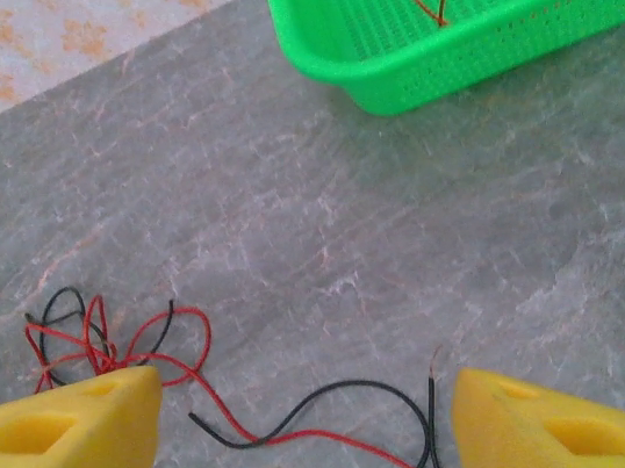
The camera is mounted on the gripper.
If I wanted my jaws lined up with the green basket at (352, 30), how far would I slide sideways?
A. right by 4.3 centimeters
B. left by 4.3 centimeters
A
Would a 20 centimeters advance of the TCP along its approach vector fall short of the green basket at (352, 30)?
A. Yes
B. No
A
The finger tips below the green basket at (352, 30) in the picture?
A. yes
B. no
A
